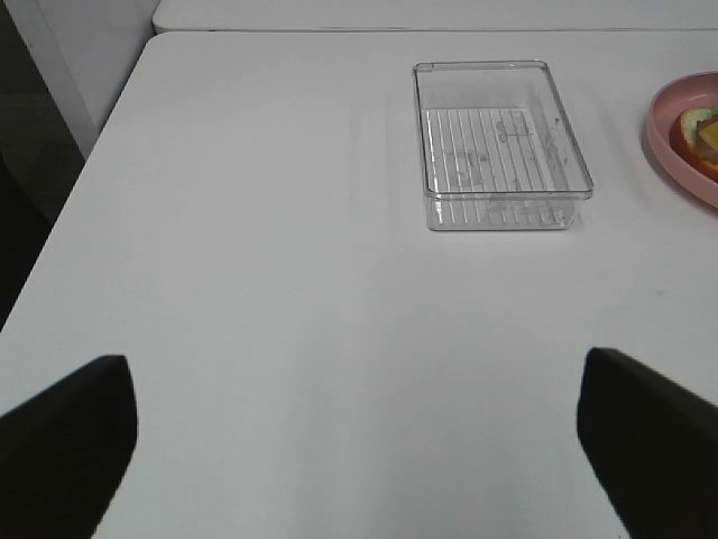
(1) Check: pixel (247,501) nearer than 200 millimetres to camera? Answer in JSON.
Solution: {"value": false}
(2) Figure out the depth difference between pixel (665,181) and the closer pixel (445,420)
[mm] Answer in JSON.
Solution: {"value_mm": 148}
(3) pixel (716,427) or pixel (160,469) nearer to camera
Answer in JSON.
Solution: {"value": "pixel (716,427)"}
